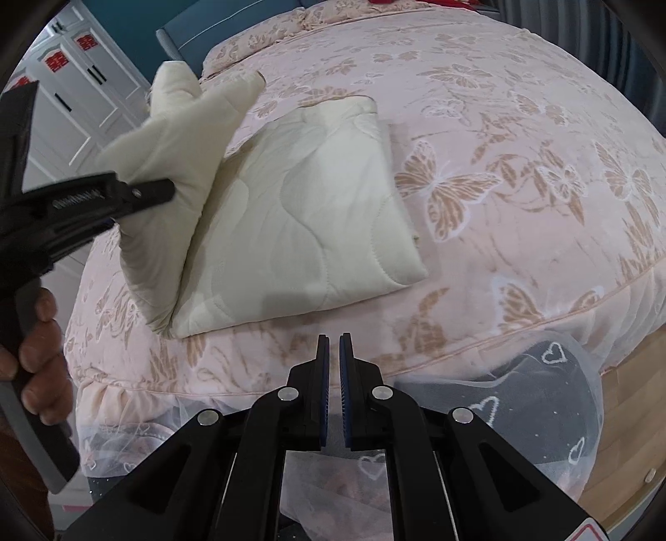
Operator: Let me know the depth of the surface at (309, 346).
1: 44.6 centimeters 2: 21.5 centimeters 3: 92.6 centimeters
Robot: 2
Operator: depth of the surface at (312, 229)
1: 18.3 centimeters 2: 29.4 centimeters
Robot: 1
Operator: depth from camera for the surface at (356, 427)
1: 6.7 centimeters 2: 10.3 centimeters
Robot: 1
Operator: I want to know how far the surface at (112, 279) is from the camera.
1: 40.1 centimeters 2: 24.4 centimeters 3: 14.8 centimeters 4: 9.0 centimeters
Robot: 1
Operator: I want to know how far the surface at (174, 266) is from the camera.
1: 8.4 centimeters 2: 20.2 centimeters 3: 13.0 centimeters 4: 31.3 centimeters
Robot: 2
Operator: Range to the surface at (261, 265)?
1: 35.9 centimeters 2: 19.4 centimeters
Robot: 2
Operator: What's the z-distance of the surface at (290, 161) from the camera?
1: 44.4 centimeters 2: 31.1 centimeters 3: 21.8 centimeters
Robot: 3
